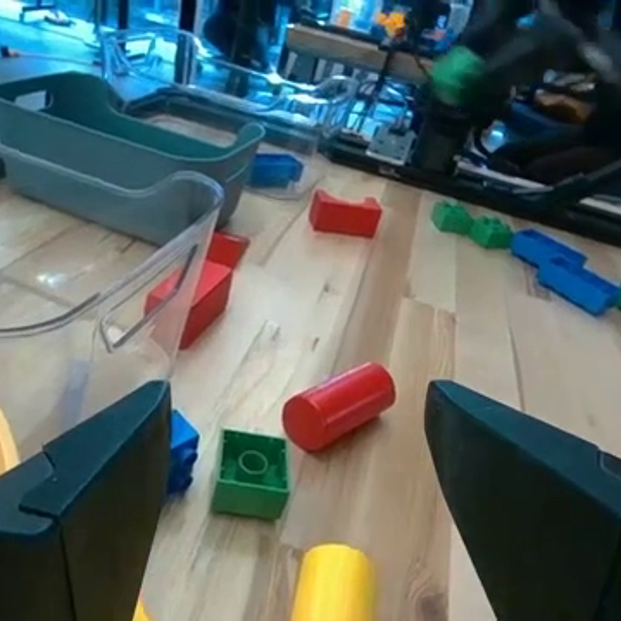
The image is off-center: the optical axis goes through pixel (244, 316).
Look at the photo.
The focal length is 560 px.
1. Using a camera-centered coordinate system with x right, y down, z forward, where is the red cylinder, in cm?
(4.7, 4.3, 28.2)
